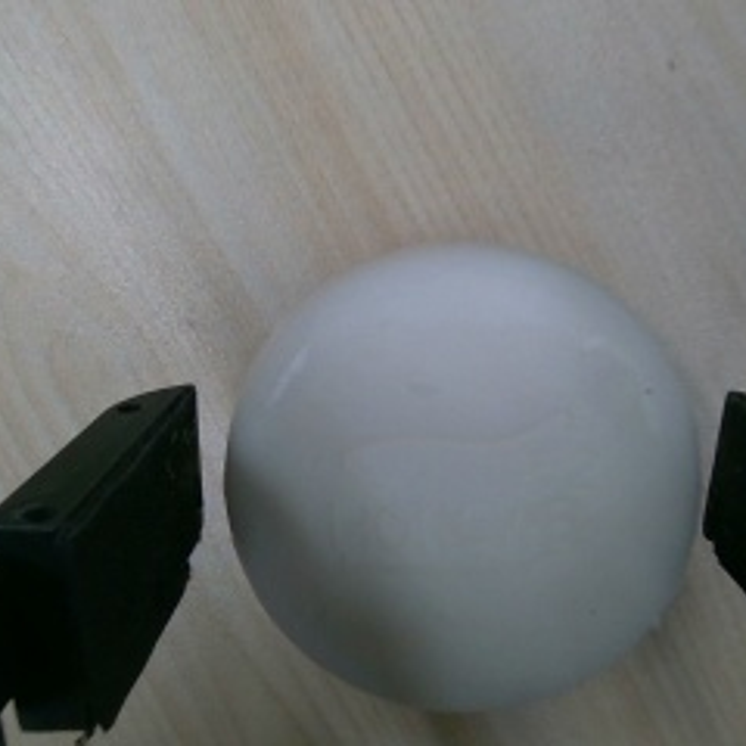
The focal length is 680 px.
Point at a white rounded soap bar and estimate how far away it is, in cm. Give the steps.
Position in the image: (464, 474)
Endpoints: (228, 478), (697, 478)
Apparent size = 697 - 228 = 469 px
Real size ≈ 5.3 cm
Depth = focal length * real size / apparent size = 680 * 5.3 / 469 = 7.7 cm
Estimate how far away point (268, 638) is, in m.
0.13
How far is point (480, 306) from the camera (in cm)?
7.3
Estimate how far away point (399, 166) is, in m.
0.12
